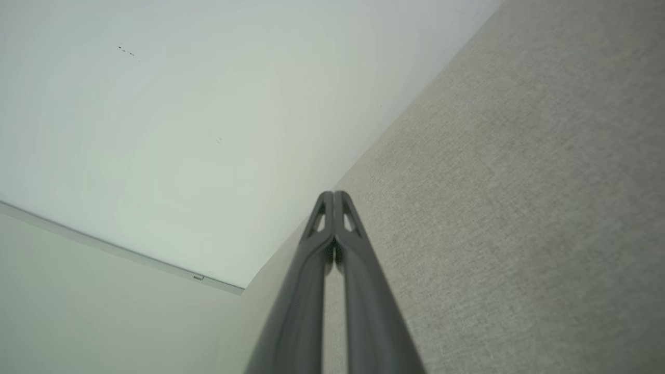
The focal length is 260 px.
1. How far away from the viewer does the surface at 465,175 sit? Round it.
approx. 22cm
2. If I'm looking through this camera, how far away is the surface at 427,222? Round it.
approx. 23cm
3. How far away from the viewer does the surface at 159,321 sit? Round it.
approx. 87cm
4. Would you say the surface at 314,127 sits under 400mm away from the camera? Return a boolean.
false
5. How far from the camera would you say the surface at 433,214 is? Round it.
approx. 23cm
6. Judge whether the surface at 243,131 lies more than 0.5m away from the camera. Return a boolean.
true
